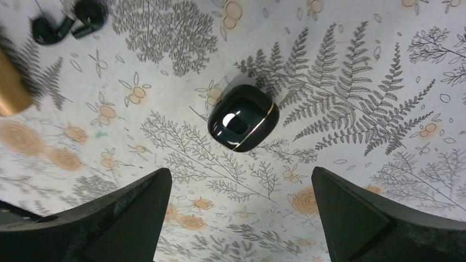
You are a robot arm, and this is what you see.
Is the gold microphone at (12, 95) closer to the image's right edge than to its left edge? Format: JSON
=> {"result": "no"}
If the floral cloth at (367, 66) were slid sideways to the farther side edge of the photo, which edge would it reach, right or left? Format: JSON
=> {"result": "left"}
